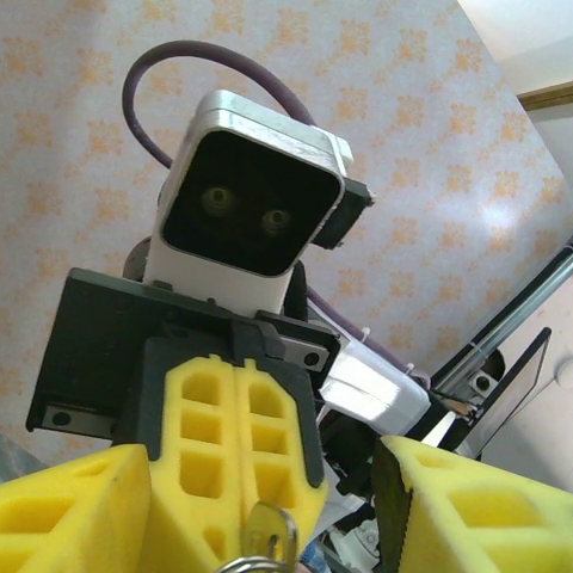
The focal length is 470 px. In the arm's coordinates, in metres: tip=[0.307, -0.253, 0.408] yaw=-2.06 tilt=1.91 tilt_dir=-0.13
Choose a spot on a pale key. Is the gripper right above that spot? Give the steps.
Pale key: at (267, 529)
Spot straight below the gripper: (190, 538)
Gap right in the picture ≈ 0.013 m
Gap up in the picture ≈ 0.012 m
Picture right, in the arm's axes = (cos(yaw), sin(yaw)) = (cos(-2.06), sin(-2.06)) = (-0.470, -0.883)
Picture up, in the arm's axes = (-sin(yaw), cos(yaw)) = (0.883, -0.470)
Move = gap right * picture right + gap up * picture up = 0.013 * (-0.470, -0.883) + 0.012 * (0.883, -0.470) = (0.004, -0.017) m
New position = tip + move = (0.307, -0.253) + (0.004, -0.017) = (0.311, -0.270) m
Length of the move = sqrt(0.004^2 + (-0.017)^2) = 0.017 m
Lined up (within 0.02 m)? 0.017 < 0.02, so yes
